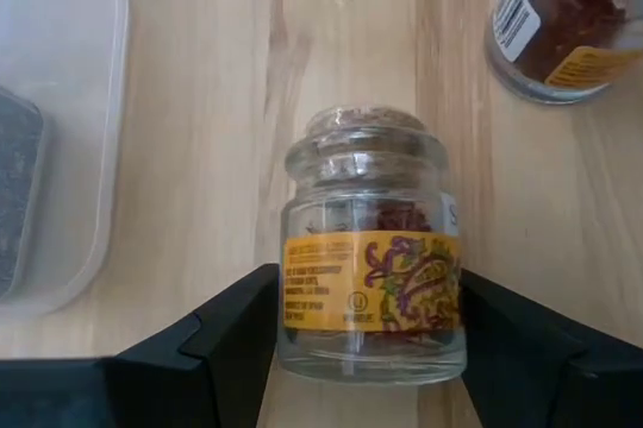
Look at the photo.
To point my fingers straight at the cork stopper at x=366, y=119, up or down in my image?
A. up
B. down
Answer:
A
